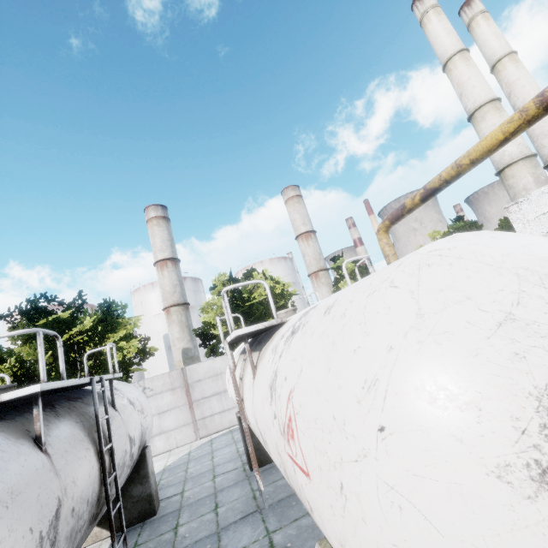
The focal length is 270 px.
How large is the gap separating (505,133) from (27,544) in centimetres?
560

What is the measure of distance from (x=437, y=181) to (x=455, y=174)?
14 centimetres

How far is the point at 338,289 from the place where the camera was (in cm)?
2195

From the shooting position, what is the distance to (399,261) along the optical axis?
7.50 feet

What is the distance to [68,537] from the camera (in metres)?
3.70

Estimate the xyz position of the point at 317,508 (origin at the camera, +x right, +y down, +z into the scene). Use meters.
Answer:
(0.34, 1.85, 2.16)

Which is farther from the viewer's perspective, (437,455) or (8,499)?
(8,499)

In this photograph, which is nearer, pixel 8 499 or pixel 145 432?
pixel 8 499

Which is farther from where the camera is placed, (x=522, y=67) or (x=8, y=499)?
(x=522, y=67)

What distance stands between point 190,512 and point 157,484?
11.5 feet

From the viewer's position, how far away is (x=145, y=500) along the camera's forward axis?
25.7ft

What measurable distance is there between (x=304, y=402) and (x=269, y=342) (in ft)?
8.16

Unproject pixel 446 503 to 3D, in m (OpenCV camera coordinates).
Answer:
(0.77, 1.03, 1.23)

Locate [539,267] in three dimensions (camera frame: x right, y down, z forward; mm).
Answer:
(1552, -37, 1600)

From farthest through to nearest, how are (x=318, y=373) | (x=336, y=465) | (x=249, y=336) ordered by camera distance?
(x=249, y=336)
(x=318, y=373)
(x=336, y=465)

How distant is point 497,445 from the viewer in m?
1.20

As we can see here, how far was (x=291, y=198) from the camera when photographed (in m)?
74.3

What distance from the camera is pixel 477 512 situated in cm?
117

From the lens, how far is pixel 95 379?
5.48 m

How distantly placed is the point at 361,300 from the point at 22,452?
177 inches

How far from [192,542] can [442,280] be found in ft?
26.2

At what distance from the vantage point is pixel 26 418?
4.06 meters

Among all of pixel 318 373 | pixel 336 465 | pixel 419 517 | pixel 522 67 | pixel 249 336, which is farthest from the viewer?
pixel 522 67
